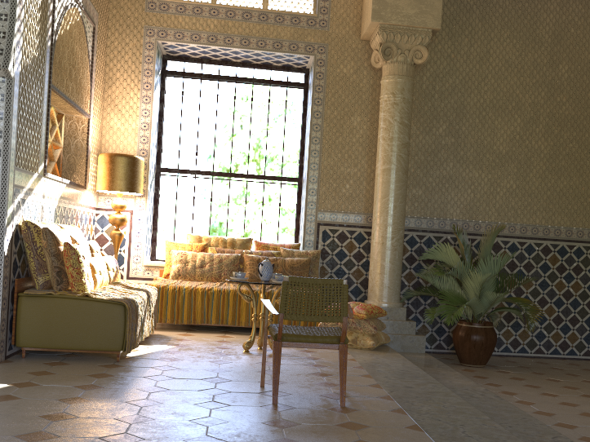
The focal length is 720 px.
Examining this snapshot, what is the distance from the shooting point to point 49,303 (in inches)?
330

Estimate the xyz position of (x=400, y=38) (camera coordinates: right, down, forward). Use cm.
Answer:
(180, -311, 1244)

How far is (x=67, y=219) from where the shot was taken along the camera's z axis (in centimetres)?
1089

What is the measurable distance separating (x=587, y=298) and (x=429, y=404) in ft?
25.7

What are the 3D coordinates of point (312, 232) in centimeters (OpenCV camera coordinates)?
(32, 22, 1326)

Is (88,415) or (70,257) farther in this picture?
(70,257)

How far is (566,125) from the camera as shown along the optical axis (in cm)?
1368

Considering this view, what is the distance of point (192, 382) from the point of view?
24.6ft

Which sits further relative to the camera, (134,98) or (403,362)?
(134,98)

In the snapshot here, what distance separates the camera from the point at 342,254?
13.3 meters

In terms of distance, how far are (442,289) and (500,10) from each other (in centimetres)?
548

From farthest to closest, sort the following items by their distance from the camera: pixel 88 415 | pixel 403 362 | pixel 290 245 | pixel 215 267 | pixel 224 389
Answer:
pixel 290 245 > pixel 215 267 > pixel 403 362 > pixel 224 389 > pixel 88 415

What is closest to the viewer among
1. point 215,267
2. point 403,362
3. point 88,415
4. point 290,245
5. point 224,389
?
point 88,415

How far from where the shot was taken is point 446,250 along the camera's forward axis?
1225cm

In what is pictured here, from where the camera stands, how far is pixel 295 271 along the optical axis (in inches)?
490

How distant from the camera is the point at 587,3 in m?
13.8

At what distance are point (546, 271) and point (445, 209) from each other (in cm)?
231

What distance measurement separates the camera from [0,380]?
7.15 meters

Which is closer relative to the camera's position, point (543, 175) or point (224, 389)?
point (224, 389)

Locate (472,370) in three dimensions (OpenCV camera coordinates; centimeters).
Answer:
(292, 245, 1160)

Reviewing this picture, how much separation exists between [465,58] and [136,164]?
634cm

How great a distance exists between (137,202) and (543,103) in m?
7.80

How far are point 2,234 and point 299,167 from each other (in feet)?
23.5
